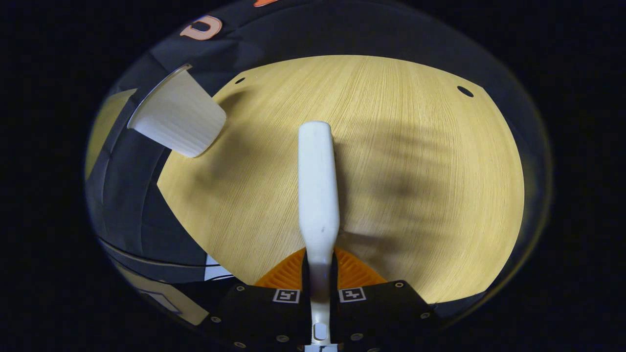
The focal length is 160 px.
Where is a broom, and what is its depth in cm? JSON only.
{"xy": [318, 181], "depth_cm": 11.5}
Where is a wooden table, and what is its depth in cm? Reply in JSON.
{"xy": [391, 161], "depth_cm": 15.9}
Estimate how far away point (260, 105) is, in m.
0.26
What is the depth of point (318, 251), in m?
0.10
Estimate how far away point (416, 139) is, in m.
0.16
